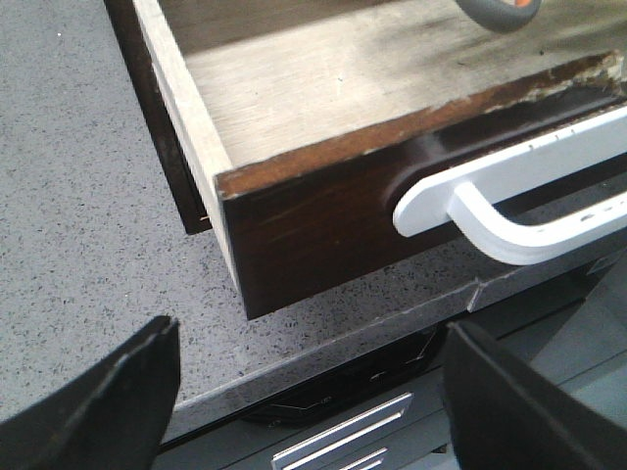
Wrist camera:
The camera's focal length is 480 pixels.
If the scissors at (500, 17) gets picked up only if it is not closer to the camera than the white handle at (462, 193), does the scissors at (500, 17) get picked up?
yes
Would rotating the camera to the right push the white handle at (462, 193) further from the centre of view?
no
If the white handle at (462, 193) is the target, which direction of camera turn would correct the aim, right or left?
right
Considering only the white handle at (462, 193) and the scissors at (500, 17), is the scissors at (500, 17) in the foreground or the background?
the background
